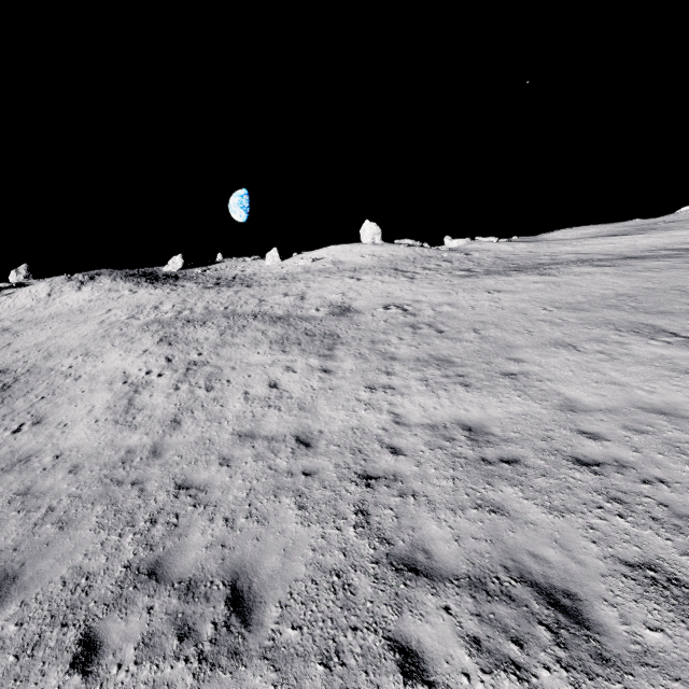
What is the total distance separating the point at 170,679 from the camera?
13.2ft

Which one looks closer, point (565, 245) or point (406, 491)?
point (406, 491)

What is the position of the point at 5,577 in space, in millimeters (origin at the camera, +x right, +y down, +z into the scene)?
(-5705, 3927, 5805)

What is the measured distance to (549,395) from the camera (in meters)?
8.99

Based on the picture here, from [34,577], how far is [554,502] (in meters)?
8.73

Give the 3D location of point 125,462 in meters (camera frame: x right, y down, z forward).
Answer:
(-5.70, 3.07, 8.97)

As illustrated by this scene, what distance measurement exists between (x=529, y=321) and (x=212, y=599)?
14.0 metres

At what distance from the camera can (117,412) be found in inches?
473

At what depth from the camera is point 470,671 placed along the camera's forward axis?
370cm

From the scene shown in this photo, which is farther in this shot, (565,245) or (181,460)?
(565,245)

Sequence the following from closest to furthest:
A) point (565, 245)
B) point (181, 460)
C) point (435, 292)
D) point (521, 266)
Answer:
point (181, 460) → point (435, 292) → point (521, 266) → point (565, 245)

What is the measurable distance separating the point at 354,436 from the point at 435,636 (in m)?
4.77

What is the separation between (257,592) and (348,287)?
23268mm

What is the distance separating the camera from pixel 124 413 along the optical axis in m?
11.9

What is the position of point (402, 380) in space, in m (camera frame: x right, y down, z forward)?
(1.85, 1.16, 11.09)

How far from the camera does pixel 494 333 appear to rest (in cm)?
1359

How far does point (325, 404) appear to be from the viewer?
34.2 ft

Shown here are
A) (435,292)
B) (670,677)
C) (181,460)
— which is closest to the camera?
(670,677)

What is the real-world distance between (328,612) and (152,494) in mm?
4967

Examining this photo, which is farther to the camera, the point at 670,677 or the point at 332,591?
the point at 332,591

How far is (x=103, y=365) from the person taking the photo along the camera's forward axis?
17281 millimetres

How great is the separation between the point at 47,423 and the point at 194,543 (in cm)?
964

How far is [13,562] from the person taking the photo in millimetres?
6105
